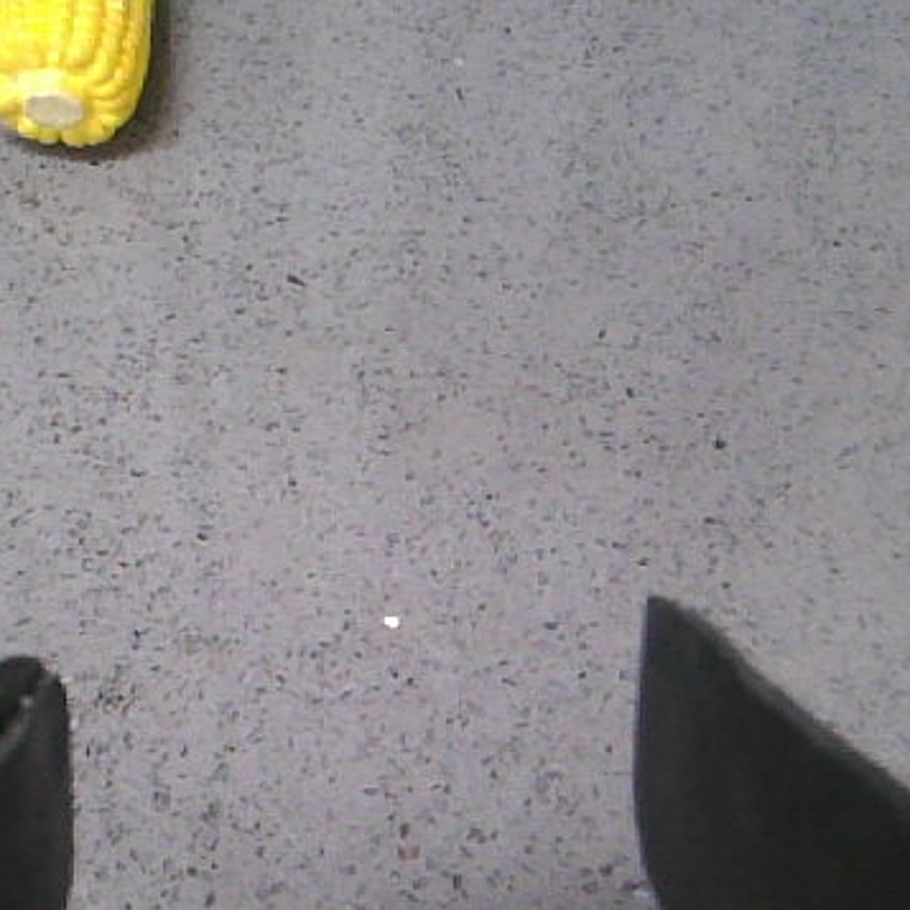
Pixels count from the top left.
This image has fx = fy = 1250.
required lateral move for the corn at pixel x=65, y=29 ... left
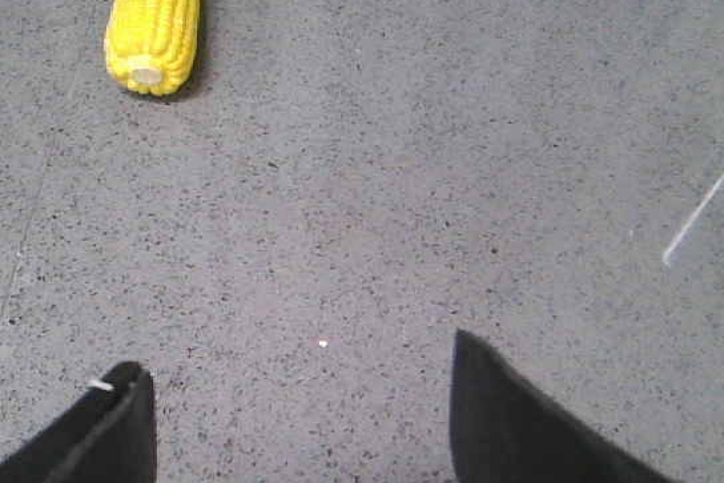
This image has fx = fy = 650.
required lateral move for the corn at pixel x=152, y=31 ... left
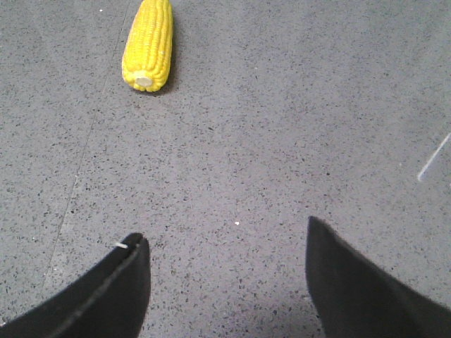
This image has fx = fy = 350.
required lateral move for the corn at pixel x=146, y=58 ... left
